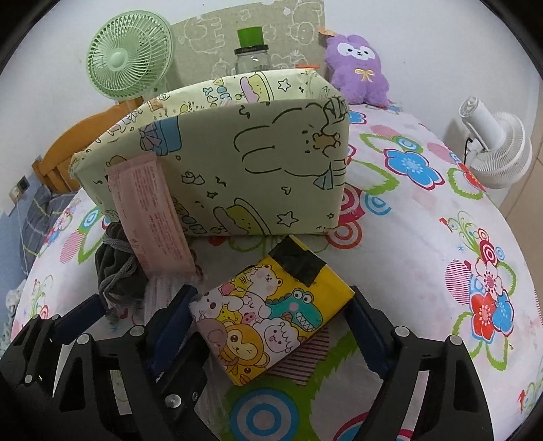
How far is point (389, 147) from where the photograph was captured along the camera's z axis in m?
0.229

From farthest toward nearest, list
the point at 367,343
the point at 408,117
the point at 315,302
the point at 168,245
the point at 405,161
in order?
the point at 408,117 → the point at 405,161 → the point at 168,245 → the point at 315,302 → the point at 367,343

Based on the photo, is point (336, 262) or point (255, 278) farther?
point (336, 262)

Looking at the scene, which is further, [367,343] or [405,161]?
[405,161]

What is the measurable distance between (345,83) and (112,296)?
506 millimetres

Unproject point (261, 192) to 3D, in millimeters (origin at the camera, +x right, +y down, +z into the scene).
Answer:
(-5, -23, 118)

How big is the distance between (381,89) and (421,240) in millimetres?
392

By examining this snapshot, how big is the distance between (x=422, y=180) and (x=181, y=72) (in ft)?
2.080

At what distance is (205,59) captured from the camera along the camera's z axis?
0.405m

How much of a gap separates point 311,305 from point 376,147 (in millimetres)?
232

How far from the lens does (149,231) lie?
115 mm

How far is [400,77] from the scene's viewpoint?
387 mm

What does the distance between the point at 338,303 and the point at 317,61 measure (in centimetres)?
58.4

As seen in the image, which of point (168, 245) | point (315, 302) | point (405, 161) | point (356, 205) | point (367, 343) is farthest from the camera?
point (405, 161)

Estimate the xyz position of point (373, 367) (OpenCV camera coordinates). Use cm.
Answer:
(4.3, 5.6, 6.6)

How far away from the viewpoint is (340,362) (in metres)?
0.095

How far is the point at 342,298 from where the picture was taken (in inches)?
3.81

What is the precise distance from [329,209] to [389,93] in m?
0.589

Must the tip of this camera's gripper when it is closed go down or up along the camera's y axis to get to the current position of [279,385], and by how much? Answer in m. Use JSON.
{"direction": "down", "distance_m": 0.046}

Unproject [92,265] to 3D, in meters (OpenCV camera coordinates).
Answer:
(-0.192, 0.036, 0.163)

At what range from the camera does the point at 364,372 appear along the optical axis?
8.8 centimetres

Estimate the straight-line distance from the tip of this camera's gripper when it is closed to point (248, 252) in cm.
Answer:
3.4

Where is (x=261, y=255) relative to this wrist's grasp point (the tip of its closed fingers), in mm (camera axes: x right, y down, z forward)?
(-7, -20, 18)

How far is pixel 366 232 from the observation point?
14.9cm

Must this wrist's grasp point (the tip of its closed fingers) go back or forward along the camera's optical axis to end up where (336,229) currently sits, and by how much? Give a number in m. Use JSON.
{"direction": "forward", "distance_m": 0.026}

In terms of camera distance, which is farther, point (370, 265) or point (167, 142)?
point (370, 265)

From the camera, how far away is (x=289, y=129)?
0.286 ft
